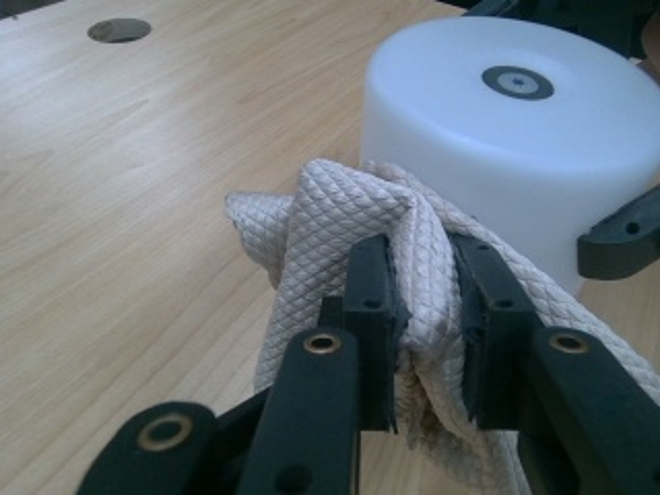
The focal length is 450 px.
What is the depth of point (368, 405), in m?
0.075
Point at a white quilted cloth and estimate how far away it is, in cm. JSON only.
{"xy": [349, 205], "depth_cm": 9.4}
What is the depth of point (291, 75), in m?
0.348
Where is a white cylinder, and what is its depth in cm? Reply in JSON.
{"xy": [514, 114], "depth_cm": 9.4}
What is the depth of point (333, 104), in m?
0.324
